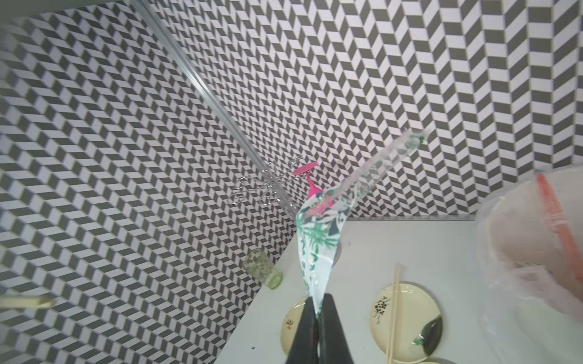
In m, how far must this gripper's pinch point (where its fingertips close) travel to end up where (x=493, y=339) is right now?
0.242

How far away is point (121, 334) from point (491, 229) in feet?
2.735

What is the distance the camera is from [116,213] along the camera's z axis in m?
0.545

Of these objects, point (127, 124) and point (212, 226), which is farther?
point (212, 226)

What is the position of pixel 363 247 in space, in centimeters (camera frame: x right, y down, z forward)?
(18.5, 17.0, 64.5)

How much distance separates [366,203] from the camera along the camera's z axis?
690 millimetres

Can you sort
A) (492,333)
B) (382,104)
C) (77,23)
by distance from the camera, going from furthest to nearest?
1. (77,23)
2. (382,104)
3. (492,333)

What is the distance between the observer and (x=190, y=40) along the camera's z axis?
0.624 meters

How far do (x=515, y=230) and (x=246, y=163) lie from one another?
2.568 feet

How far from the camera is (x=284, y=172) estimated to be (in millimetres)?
814

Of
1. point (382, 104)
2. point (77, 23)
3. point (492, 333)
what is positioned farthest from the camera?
point (77, 23)

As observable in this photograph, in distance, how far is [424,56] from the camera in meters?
0.373

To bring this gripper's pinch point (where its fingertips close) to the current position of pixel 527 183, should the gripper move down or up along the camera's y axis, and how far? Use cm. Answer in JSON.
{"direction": "up", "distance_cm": 5.8}

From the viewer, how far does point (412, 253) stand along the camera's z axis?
0.544 metres

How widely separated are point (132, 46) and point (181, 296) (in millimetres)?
710

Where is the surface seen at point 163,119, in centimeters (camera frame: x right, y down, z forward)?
(-44.3, -20.3, 63.3)

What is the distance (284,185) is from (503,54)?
27.95 inches

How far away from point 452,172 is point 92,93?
915 mm

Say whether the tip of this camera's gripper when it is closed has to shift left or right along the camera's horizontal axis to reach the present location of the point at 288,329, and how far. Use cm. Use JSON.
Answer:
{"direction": "left", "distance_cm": 4.7}

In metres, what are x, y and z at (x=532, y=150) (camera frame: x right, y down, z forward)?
(0.421, -0.069, 0.378)

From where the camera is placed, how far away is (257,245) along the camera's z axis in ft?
2.756

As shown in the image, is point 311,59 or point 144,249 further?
point 144,249

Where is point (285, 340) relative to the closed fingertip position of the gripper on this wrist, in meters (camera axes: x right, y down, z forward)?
(-0.054, 0.328, 0.450)

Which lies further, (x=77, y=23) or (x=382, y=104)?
(x=77, y=23)

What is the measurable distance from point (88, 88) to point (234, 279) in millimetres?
674

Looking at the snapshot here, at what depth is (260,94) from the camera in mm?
624

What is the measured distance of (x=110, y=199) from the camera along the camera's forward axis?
53.8 centimetres
